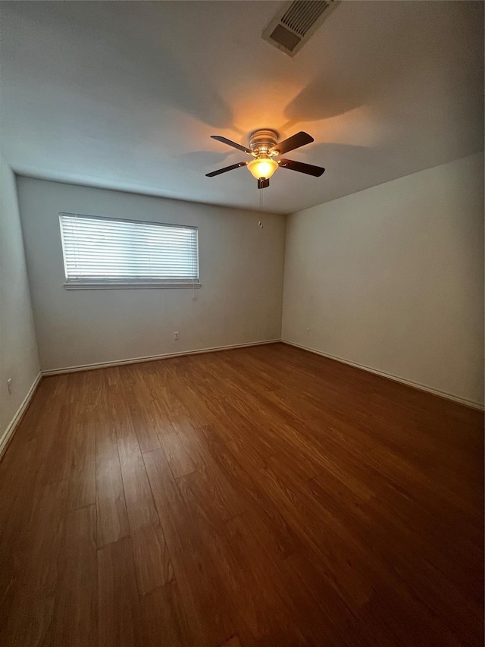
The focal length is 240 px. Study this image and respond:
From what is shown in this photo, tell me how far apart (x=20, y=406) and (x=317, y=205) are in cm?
469

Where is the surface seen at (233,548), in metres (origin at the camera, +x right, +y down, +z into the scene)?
(-0.04, 1.12, 1.18)

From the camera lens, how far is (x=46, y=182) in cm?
293

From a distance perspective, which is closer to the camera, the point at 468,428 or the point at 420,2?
the point at 420,2

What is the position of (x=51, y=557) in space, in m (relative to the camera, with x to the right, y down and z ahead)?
(-0.91, 1.11, 1.13)

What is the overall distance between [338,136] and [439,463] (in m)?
2.68

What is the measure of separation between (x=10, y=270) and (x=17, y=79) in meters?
1.59

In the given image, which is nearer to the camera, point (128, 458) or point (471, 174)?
point (128, 458)

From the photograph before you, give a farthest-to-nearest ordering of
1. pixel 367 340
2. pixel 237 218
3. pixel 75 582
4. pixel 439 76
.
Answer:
pixel 237 218, pixel 367 340, pixel 439 76, pixel 75 582

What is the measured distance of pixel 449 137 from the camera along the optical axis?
2.04 metres

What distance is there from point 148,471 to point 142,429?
0.51 m

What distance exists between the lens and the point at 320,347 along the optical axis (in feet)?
13.7

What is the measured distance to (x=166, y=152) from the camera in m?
2.26

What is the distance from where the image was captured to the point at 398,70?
137 centimetres

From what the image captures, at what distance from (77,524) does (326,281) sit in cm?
395

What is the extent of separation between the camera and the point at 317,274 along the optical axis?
13.6ft

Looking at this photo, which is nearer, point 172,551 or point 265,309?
point 172,551

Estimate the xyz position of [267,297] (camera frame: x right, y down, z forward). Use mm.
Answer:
(507, -515, 4758)

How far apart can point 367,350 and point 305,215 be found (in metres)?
2.52

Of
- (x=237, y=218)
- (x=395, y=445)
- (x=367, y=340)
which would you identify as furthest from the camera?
(x=237, y=218)

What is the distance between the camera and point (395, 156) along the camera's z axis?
7.74 ft

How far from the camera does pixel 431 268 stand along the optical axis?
2713mm

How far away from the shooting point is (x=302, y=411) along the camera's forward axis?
2.41 meters
